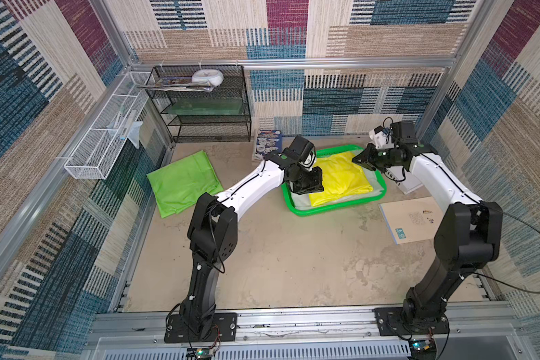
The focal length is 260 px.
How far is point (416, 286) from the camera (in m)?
0.67
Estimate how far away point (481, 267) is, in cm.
51.3
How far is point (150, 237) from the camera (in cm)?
93.5
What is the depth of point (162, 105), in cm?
110.6
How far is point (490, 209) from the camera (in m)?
0.48
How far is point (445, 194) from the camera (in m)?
0.54
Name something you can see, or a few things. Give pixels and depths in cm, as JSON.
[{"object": "white bowl on rack", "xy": [214, 77], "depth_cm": 90.1}, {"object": "black wire shelf rack", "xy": [205, 103], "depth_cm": 108.4}, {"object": "magazine on rack", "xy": [170, 83], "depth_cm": 93.9}]
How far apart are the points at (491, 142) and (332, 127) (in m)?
0.60
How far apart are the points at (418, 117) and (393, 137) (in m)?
0.55
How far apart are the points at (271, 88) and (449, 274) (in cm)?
85.5
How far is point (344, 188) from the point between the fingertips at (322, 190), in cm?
9.9
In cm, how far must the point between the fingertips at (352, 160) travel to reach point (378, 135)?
12.1
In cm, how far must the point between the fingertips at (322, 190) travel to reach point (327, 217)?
14.5
